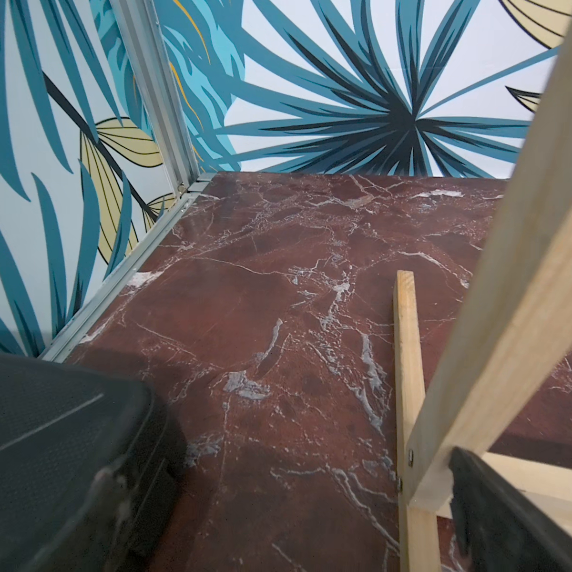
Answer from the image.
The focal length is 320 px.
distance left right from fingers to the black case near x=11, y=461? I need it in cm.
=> 11.1cm left.
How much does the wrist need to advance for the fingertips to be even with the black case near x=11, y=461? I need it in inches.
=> 0.8in.
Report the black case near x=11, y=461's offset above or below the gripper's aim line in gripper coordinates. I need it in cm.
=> 2.6cm down.
